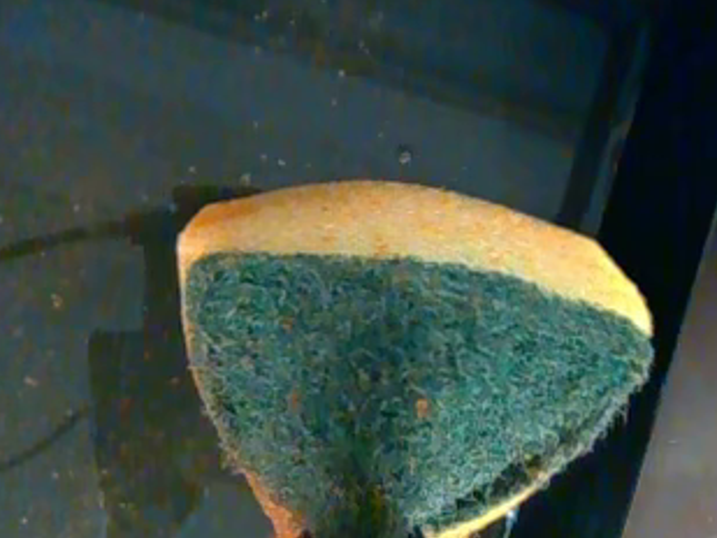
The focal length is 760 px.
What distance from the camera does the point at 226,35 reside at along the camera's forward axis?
182 millimetres

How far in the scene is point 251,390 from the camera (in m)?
0.091

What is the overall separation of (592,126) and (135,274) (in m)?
0.124

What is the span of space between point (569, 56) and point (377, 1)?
0.053m

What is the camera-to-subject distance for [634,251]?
0.189 m

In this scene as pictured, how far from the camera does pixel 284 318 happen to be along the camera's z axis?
91 mm

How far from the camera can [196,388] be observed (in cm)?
18.4

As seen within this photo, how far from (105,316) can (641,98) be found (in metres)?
0.149

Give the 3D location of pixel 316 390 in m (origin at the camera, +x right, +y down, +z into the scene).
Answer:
(-0.005, 0.015, 0.090)

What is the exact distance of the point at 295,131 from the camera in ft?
0.610

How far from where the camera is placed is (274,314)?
9.1 centimetres

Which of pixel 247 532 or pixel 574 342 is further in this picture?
pixel 247 532

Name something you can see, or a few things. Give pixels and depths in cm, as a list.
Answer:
- sponge (402, 376): 8.9 cm

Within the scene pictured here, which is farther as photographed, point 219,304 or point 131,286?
point 131,286

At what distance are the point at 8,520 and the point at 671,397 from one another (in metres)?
0.176

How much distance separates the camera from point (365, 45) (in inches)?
7.41

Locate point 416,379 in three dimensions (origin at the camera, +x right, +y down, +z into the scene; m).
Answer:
(0.007, 0.013, 0.089)

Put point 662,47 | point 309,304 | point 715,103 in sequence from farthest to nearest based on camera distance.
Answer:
point 662,47 > point 715,103 > point 309,304
